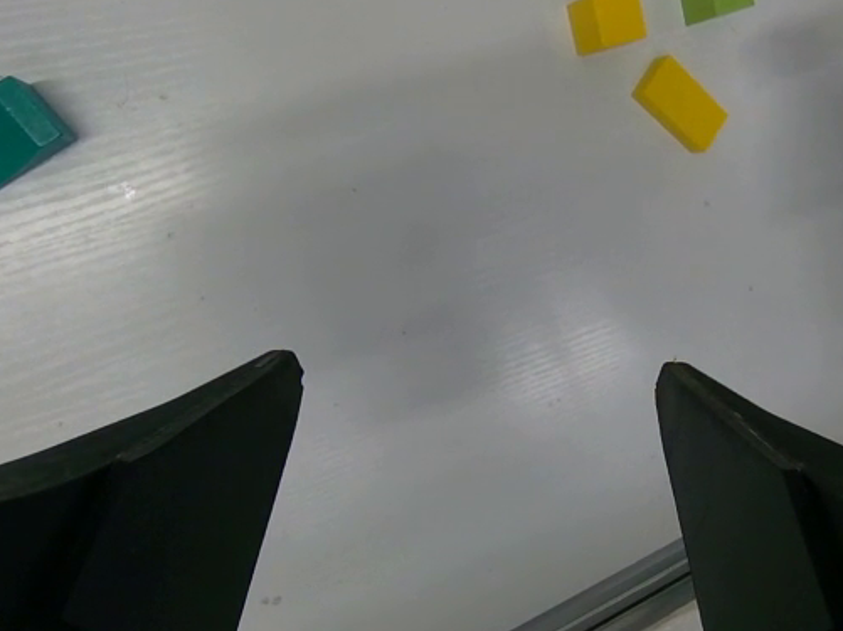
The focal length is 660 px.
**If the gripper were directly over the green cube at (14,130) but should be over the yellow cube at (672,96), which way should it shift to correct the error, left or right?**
right

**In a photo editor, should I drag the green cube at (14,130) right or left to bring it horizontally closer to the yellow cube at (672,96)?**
right

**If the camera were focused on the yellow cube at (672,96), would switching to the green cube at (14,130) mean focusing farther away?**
no

